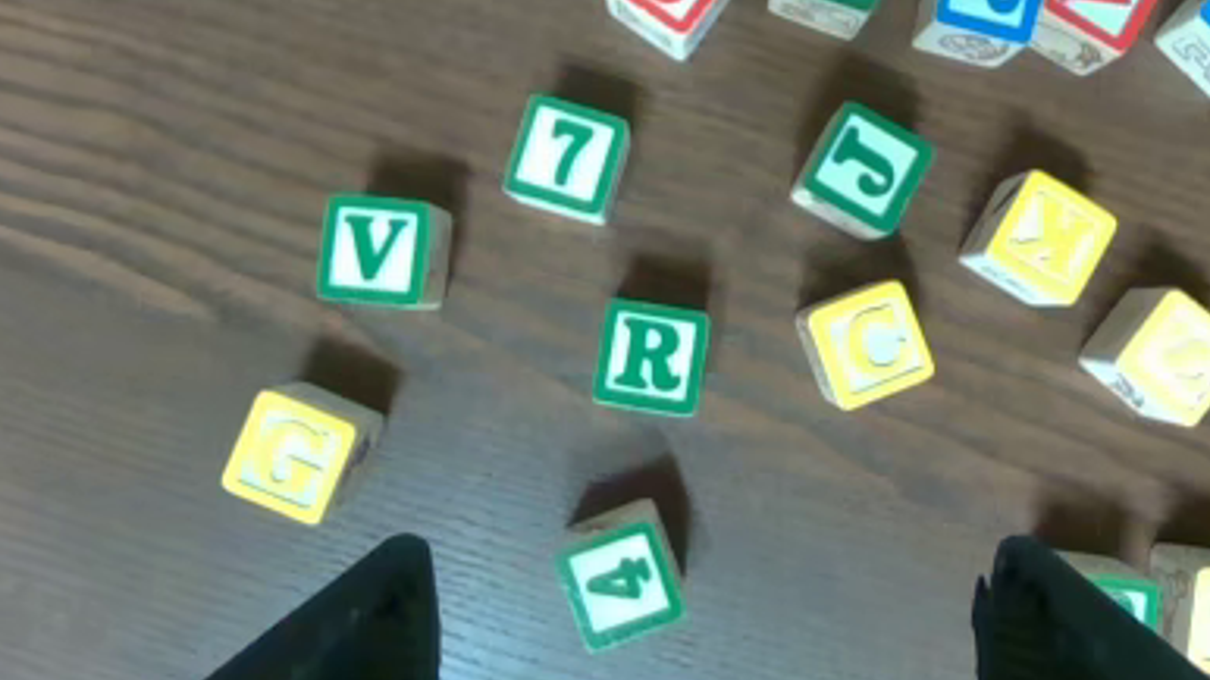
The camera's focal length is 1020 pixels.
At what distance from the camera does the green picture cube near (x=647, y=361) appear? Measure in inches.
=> 11.4 in
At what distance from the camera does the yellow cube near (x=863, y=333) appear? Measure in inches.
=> 11.5 in
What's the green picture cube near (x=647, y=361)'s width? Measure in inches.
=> 1.2 in
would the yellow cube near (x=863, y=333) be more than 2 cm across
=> yes
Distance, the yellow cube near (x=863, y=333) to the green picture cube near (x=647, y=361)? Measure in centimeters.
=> 6.2 cm
